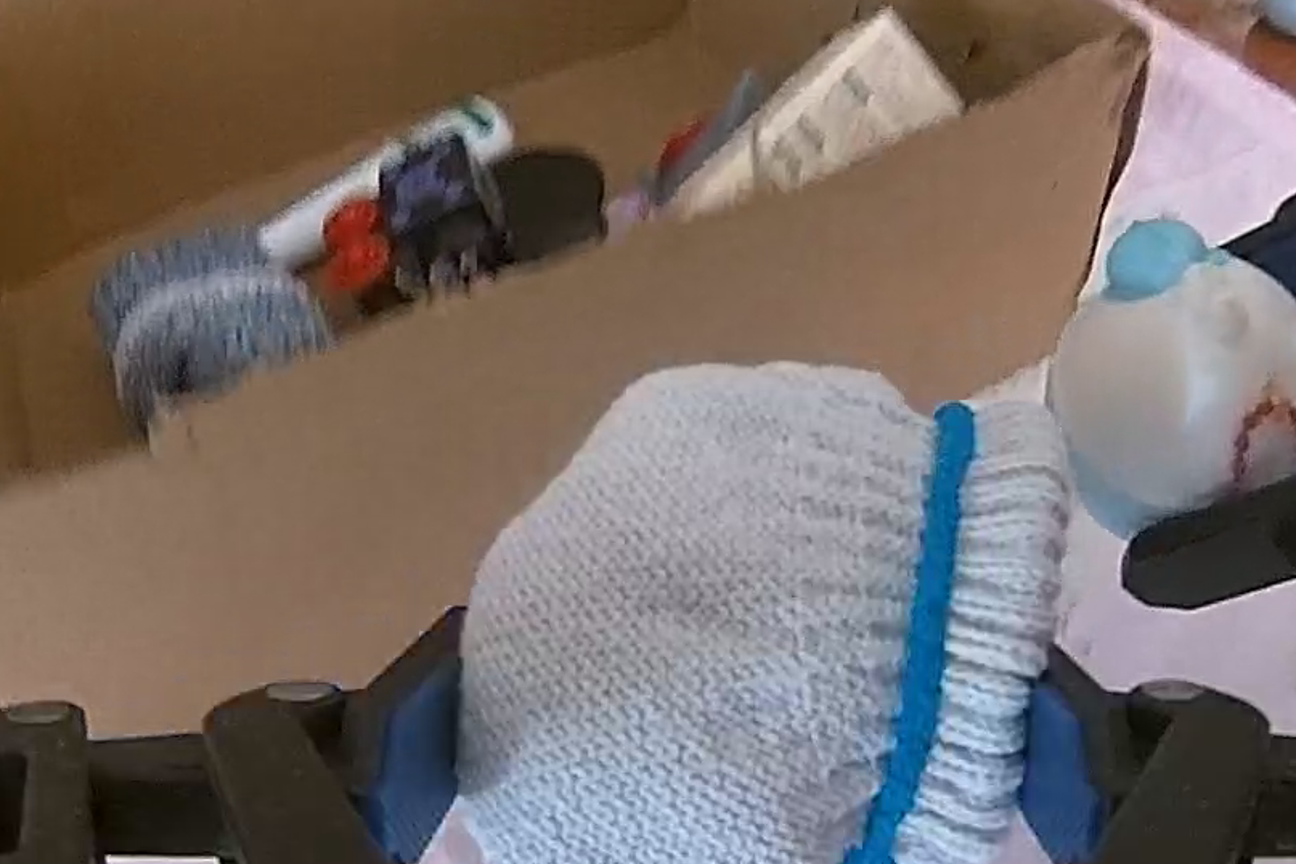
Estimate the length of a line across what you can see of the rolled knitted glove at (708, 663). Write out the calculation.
Real size ≈ 6.1 cm
Endpoints: (461, 638), (1031, 697)
Size in pixels = √((1031 − 461)² + (697 − 638)²) = 573 px
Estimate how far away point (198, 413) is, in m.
0.18
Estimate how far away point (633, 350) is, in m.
0.23
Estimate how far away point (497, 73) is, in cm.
42.4
